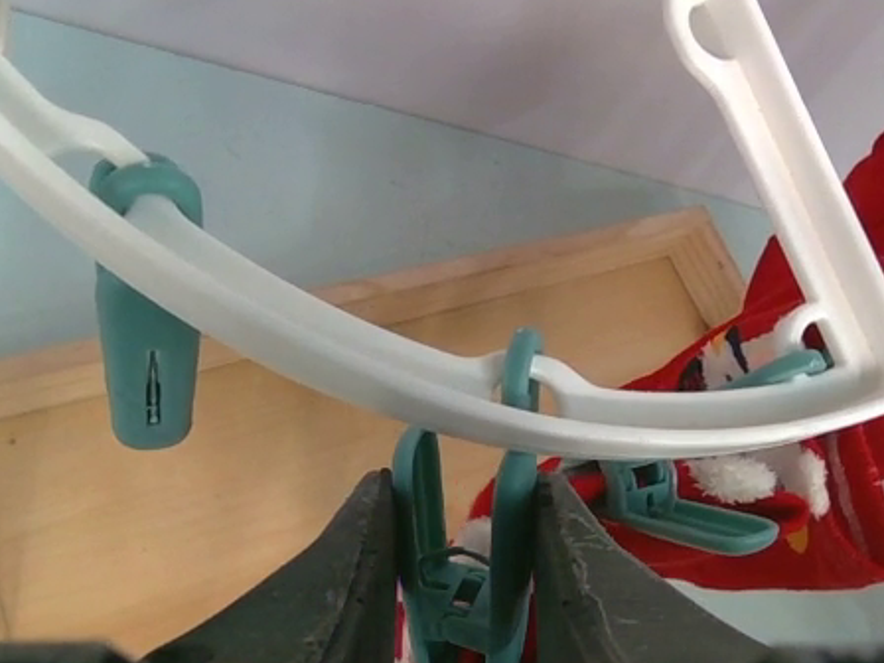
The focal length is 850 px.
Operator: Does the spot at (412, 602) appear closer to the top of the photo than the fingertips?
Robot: No.
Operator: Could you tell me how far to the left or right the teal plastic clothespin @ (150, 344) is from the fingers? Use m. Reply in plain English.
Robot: The lateral move that lines the hand up with the teal plastic clothespin @ (150, 344) is 0.044 metres to the left.
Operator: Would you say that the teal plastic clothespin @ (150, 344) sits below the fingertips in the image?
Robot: No.
